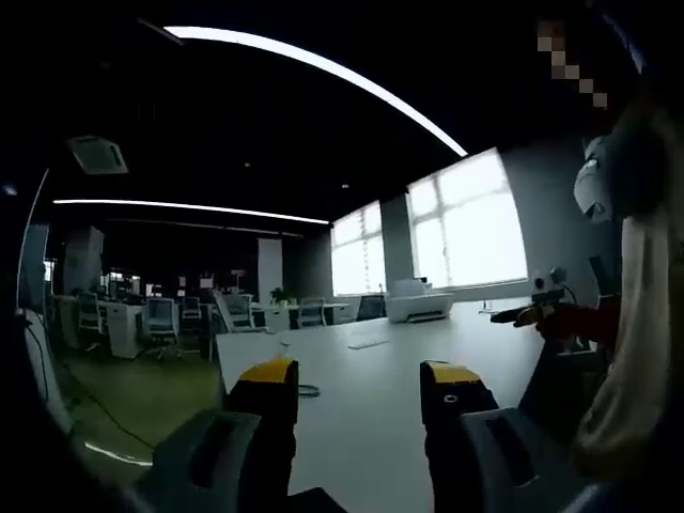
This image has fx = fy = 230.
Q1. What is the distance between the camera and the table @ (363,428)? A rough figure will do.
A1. Approximately 0.25 m

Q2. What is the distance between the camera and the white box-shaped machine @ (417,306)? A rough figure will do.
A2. Approximately 1.37 m

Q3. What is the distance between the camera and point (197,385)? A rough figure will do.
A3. Approximately 1.63 m

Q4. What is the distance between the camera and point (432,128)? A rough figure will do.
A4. Approximately 2.02 m

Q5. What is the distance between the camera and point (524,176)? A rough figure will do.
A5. Approximately 2.09 m

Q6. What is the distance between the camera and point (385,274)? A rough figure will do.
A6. Approximately 3.95 m

